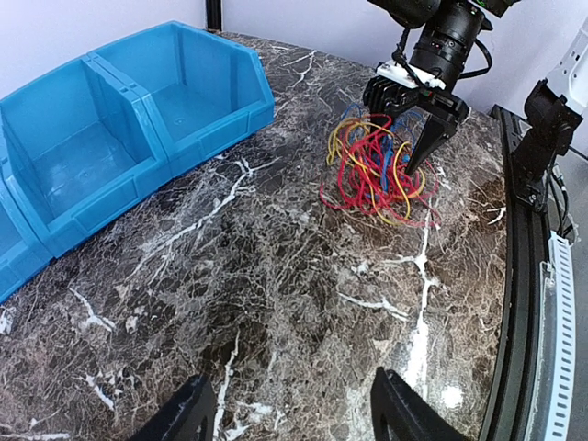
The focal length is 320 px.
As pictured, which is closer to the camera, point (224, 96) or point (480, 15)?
point (480, 15)

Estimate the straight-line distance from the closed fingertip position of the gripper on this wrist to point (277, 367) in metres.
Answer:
0.162

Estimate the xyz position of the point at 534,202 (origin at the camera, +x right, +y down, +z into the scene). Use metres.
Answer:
(0.366, -0.028, 0.365)

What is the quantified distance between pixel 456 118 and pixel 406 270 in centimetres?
16.7

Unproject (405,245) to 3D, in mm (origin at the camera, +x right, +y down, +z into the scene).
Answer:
(128, 26, 321)

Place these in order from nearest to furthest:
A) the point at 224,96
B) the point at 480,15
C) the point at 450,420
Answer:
the point at 450,420, the point at 480,15, the point at 224,96

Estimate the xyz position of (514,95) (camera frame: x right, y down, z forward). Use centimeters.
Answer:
(49.3, -27.4, 52.0)

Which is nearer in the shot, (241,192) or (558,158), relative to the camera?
(241,192)

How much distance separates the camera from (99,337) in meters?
0.237

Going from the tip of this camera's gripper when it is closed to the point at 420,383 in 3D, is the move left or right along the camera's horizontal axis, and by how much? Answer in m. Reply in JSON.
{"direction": "right", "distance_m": 0.115}

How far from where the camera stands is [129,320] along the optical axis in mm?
252

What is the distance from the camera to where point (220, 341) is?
9.85 inches

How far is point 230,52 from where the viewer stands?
1.156ft

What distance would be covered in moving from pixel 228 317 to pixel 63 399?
0.175m

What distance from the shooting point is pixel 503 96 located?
535 mm

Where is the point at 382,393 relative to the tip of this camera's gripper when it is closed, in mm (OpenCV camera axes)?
(25, -4, -13)

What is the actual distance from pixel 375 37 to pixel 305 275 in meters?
0.566

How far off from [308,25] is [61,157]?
588 mm

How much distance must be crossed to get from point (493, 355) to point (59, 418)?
41.1 cm

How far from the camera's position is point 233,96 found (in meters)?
0.399

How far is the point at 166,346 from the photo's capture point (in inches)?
9.52

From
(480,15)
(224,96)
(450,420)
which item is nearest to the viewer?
(450,420)

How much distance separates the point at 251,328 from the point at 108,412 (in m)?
0.147

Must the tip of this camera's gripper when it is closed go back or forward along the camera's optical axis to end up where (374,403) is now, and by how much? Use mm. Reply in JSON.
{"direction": "back", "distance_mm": 19}

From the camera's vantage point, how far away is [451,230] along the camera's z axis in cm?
33.8

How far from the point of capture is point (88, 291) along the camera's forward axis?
262 mm

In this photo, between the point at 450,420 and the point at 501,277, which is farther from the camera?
the point at 501,277
